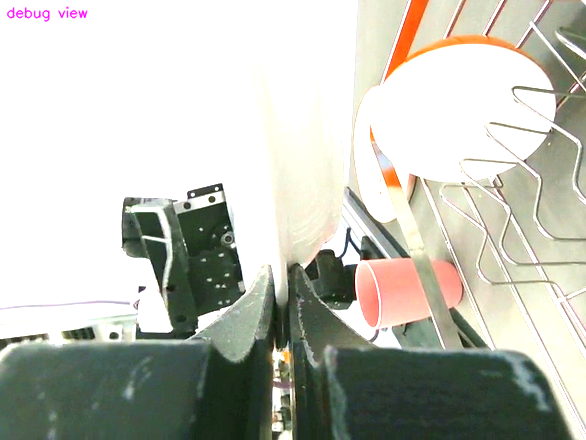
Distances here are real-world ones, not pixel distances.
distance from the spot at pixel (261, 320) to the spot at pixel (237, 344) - 0.7 in
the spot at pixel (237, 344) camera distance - 2.8 in
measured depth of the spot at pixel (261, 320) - 3.5 in
